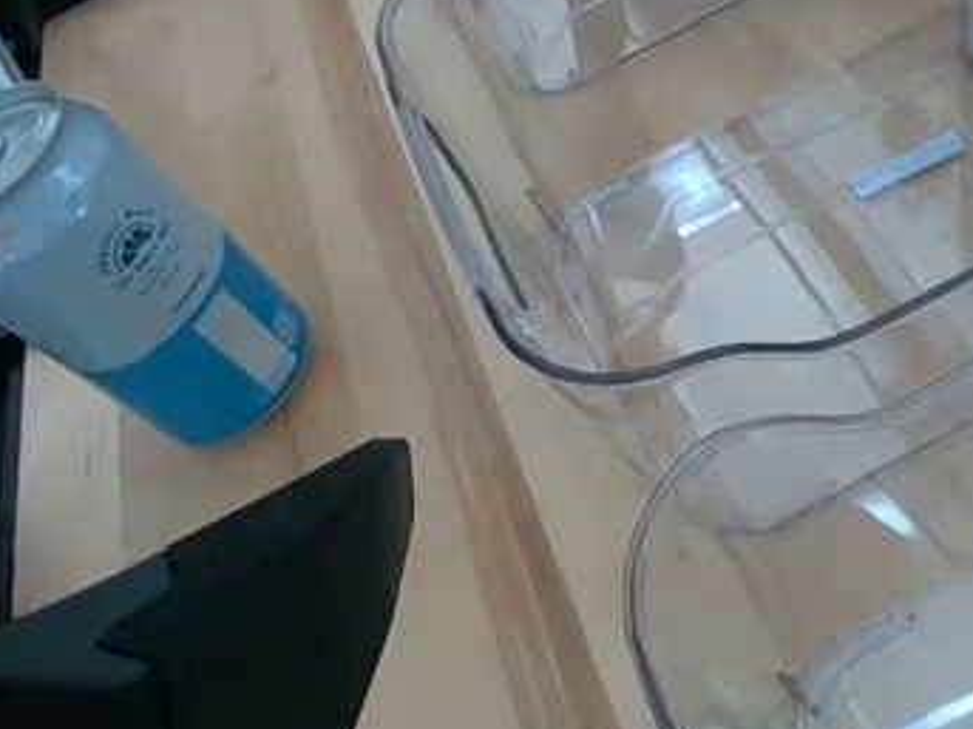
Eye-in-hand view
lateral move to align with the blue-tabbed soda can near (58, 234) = 16.4 centimetres left.
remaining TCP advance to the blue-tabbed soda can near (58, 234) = 14.5 centimetres.
